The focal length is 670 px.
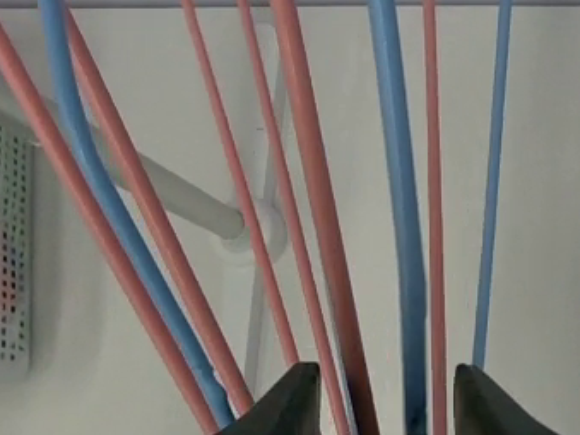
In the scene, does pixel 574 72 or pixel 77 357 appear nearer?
pixel 574 72

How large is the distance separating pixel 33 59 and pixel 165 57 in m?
0.151

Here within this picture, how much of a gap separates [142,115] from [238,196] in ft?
0.503

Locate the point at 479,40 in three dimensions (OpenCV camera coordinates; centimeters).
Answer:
(15.5, -14.5, 54.6)

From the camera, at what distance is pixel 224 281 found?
56.1 centimetres

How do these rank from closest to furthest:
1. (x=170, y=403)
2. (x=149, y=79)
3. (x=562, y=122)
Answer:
1. (x=562, y=122)
2. (x=170, y=403)
3. (x=149, y=79)

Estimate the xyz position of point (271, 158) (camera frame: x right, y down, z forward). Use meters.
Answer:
(-0.014, -0.049, 0.582)

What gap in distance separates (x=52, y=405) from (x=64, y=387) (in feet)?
0.062

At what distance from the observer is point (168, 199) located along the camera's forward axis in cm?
44.8

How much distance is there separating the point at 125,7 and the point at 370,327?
0.401 metres

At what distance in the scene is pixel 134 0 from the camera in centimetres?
68.5

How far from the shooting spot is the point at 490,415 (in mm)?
102

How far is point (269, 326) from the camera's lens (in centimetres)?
55.2

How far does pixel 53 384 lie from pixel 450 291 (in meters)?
0.364

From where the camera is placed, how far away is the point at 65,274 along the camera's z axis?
644mm

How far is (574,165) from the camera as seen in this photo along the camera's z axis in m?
0.490

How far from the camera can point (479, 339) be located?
48.2 centimetres

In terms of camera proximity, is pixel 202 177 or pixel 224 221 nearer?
pixel 224 221

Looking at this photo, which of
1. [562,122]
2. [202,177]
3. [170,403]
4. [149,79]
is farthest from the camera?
[149,79]

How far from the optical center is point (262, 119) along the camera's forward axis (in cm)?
60.2

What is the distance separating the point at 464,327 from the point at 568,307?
79 millimetres

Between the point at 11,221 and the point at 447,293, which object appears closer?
the point at 447,293

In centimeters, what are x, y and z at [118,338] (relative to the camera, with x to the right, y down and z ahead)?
(-14.8, 10.7, 60.6)
